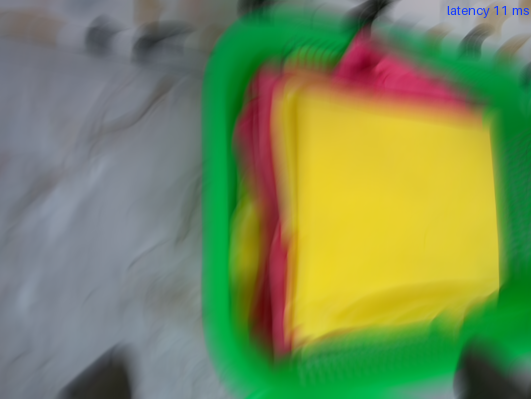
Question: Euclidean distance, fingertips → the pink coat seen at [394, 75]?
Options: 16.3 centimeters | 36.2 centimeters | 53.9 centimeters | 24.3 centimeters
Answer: 24.3 centimeters

